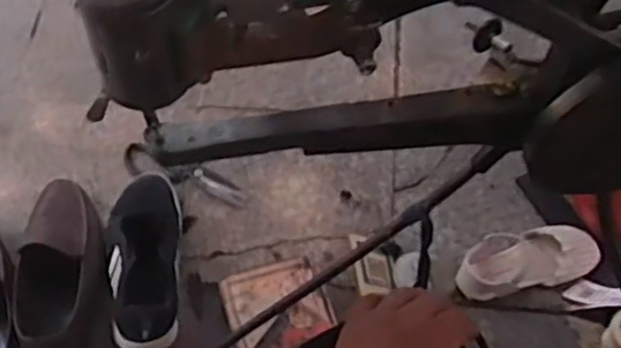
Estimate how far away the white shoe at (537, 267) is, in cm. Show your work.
Edge pixels: (455, 277), (599, 247)
Real span across the view ≈ 17.9 cm
Apparent span = sqrt((599 - 455)^2 + (277 - 247)^2) = 147 px
Focal length ≈ 760 px
Depth = focal length * real span / apparent span = 760 * 17.9 / 147 = 92.5 cm
